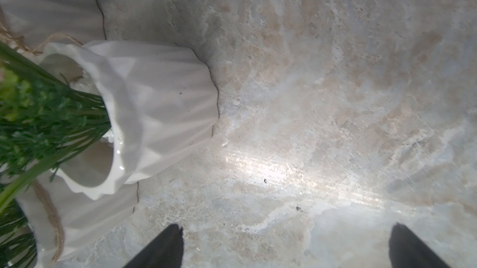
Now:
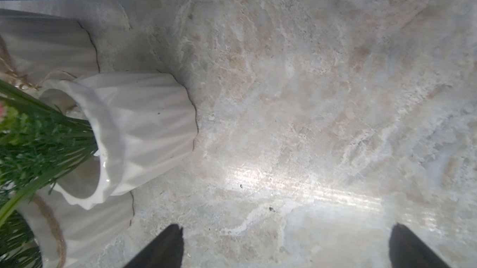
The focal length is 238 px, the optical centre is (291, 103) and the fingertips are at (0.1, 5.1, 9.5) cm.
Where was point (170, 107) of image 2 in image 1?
[193, 87]
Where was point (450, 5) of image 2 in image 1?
out of view
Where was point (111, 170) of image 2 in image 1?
[126, 157]
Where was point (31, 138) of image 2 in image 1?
[32, 113]
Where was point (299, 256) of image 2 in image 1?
[326, 261]
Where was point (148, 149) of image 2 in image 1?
[168, 134]
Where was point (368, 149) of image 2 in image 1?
[423, 152]
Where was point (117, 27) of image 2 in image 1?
out of view
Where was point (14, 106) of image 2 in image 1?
[12, 71]
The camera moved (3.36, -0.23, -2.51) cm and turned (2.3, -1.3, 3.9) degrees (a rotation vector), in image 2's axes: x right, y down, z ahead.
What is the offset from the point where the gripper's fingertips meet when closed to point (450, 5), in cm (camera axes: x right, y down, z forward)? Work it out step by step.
In image 1: out of view, so can't triangulate
Depth by eye ≈ 14.0 cm
Right of the camera ≈ 9.4 cm
Down from the camera ≈ -5.4 cm
From the fingertips = (right, down, depth) - fingertips = (9.4, -5.4, 14.0) - (0.1, 5.1, 9.5) = (9.3, -10.5, 4.5) cm
Between the fingers? no
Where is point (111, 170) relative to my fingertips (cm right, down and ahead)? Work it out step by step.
In image 1: (126, 157)
Lens distortion: small
Corrected for the turn = (126, 157) rotated by (-2.3, 1.3, -3.9) degrees = (136, 177)
Shift in x = 136 - 111 = 25 px
Pixels from centre = 136 - 291 = -155 px
Depth = (focal length * move right - pixels from centre * move ahead) / shift = (238 * 3.36 - (-155) * (-2.51)) / 25 = (799.68 - 389.05) / 25 = 410.63 / 25 = 16.4 cm
Right of the camera ≈ -12.4 cm
Down from the camera ≈ 4.4 cm
From the fingertips = (right, down, depth) - fingertips = (-12.4, 4.4, 16.4) - (0.1, 5.1, 9.5) = (-12.5, -0.7, 6.9) cm
Between the fingers? no
